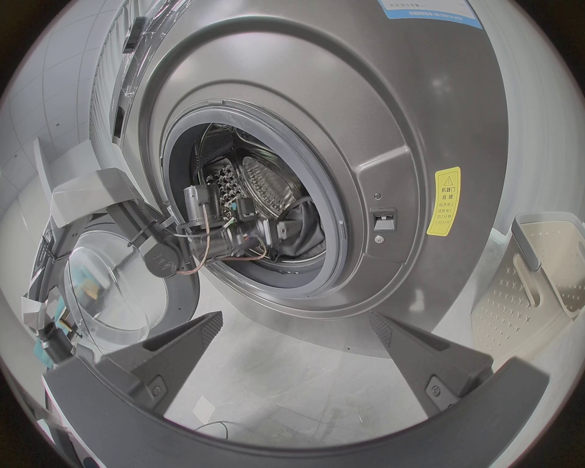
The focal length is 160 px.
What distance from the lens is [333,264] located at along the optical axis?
17.6cm

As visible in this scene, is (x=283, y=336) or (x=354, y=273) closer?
(x=354, y=273)

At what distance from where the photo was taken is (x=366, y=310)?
207 mm

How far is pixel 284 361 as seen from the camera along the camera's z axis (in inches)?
17.07

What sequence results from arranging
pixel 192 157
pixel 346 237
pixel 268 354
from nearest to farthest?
pixel 346 237, pixel 192 157, pixel 268 354

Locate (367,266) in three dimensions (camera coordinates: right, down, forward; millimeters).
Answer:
(82, 35, 160)

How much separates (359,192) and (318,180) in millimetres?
34

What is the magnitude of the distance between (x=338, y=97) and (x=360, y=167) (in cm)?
5.1

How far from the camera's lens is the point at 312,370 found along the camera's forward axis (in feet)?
1.264

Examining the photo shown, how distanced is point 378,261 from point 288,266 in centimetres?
21.4

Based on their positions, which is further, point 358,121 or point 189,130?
point 189,130

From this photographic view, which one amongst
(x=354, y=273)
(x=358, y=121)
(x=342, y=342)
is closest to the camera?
(x=358, y=121)

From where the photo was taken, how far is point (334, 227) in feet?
0.475

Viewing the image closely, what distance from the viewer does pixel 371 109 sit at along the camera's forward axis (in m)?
0.076

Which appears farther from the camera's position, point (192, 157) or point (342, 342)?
point (342, 342)

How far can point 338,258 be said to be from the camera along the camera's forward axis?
0.170m

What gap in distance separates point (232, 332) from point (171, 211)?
55.5 cm

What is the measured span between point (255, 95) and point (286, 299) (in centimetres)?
31.8

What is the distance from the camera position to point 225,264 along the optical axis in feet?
1.103

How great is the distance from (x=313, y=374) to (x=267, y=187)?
0.612 meters

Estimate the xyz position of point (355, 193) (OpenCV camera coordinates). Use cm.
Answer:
(5.1, -3.2, 12.1)

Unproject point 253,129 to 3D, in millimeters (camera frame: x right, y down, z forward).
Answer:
(-33, -87, 116)

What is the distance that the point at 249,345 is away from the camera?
517 millimetres
